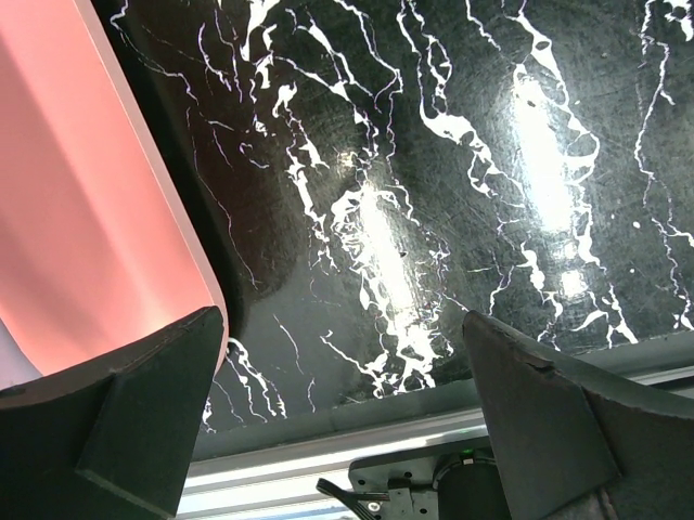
Question: Give me the range from the camera to the spot at [500, 137].
Answer: Roughly 25.1 centimetres.

Question: Give me the range from the camera to the spot at [528, 178].
Answer: The depth is 25.7 centimetres.

Question: If you measured straight from the spot at [528, 178] to the spot at [573, 130] with a ruler, what would you get?
Answer: ~3.5 centimetres

Question: Estimate how far from the lens the spot at [357, 114] is.
Answer: That's 26.0 centimetres.

